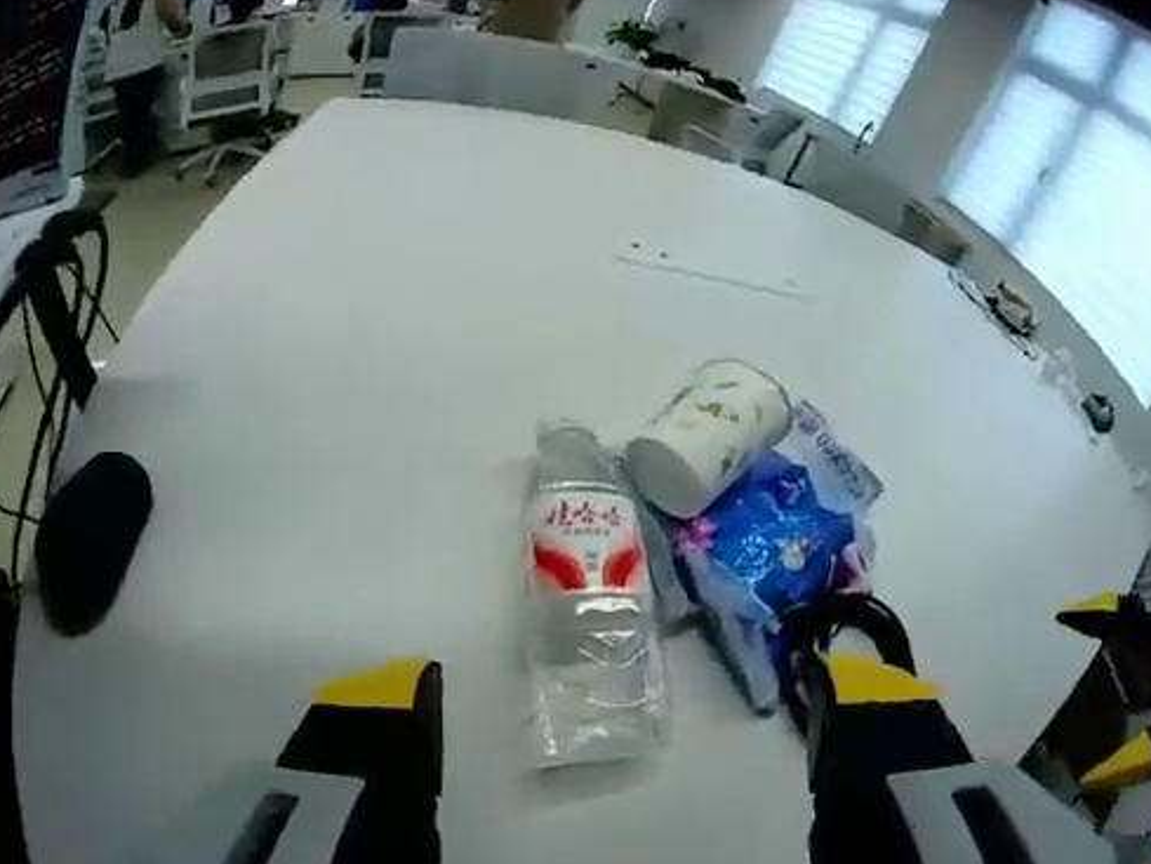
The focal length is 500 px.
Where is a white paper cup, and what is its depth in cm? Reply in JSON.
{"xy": [730, 415], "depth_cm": 25.3}
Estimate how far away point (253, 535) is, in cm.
19.1
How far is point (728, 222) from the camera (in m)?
0.687
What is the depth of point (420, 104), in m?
0.704
